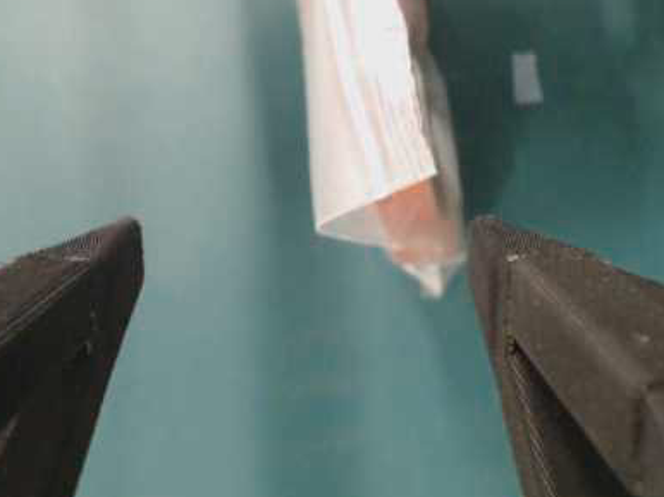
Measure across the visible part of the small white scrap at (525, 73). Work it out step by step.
Physical size ≈ 2.0 cm
Edge pixels: (524, 51), (528, 106)
Size in the image = √((528 - 524)² + (106 - 51)²) = 55 px
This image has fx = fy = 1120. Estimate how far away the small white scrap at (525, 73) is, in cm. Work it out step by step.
Depth = focal length × physical size / size in the image = 1120 × 2.0 / 55 = 40.7 cm
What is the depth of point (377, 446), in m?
0.372
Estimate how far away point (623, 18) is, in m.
0.391
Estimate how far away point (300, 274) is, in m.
0.390
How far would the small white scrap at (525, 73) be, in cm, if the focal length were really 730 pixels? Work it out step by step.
Depth = focal length × physical size / size in the image = 730 × 2.0 / 55 = 26.5 cm
